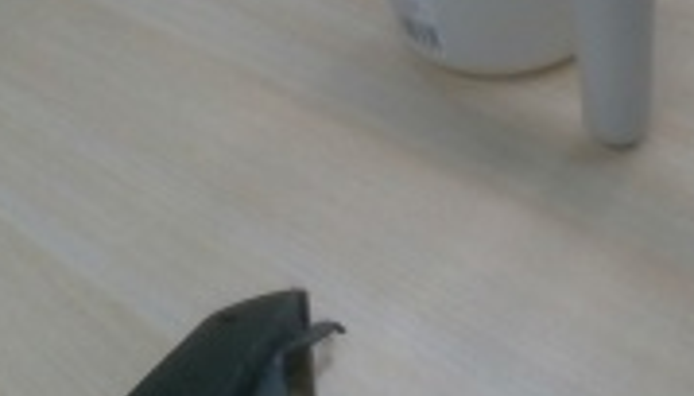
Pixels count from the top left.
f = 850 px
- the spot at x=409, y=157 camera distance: 23 cm
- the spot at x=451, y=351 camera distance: 18 cm
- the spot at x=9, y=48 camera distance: 32 cm
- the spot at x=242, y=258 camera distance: 22 cm
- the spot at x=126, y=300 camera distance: 22 cm
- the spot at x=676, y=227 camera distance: 19 cm
